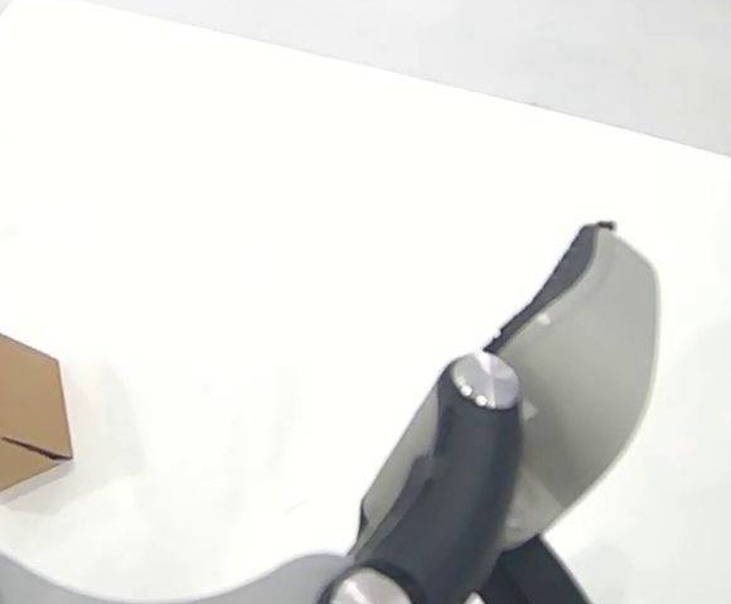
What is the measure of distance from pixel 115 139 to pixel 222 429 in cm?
29.1

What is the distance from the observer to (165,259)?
456 mm

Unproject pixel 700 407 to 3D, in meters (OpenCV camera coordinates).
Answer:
(0.158, 0.049, 0.354)

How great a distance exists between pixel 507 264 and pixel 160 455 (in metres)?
0.252

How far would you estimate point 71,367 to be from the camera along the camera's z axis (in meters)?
0.441

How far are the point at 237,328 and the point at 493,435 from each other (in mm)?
356

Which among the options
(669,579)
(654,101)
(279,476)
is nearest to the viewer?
(669,579)

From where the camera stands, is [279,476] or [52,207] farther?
[52,207]

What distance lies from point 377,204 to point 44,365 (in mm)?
274

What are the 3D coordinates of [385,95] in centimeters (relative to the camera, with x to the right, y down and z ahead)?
(1.5, -15.5, 45.9)

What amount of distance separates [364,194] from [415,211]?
0.122ft

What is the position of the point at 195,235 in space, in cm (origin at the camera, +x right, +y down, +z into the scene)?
(-13.1, -5.0, 45.6)

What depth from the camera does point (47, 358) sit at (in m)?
0.430

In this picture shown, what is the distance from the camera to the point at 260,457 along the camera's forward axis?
390 mm

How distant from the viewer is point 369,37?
4.245 feet

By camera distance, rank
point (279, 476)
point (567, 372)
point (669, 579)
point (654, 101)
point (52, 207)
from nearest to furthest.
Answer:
point (567, 372) < point (669, 579) < point (279, 476) < point (52, 207) < point (654, 101)

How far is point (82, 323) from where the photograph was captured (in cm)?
45.2

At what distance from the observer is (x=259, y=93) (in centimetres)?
48.9

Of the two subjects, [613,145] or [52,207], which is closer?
[613,145]

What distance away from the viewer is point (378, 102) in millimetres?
457

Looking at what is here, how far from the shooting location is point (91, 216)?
48.7 centimetres

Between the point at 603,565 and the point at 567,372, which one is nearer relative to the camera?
the point at 567,372

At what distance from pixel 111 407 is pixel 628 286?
0.402m
